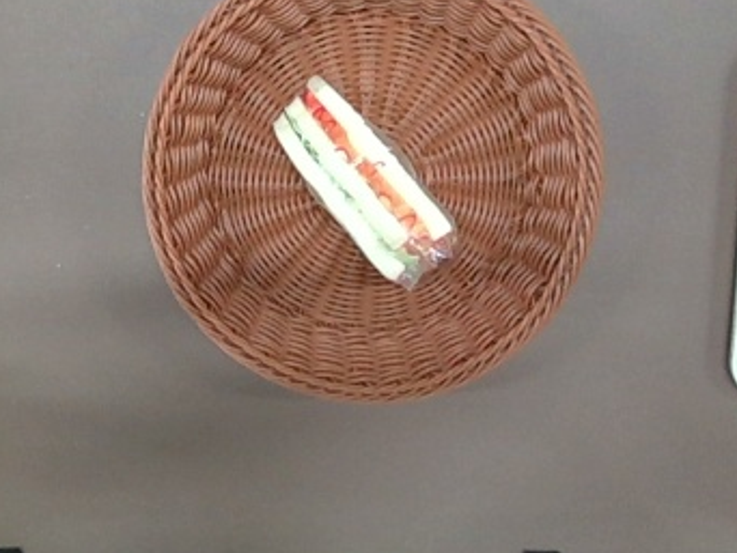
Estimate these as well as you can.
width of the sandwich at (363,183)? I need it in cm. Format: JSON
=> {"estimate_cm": 5.1}
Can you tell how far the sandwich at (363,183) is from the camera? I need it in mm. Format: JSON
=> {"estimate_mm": 493}
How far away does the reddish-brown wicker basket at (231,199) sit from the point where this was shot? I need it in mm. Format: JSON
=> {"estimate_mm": 579}
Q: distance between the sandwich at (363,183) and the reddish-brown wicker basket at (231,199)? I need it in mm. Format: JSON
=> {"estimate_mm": 124}
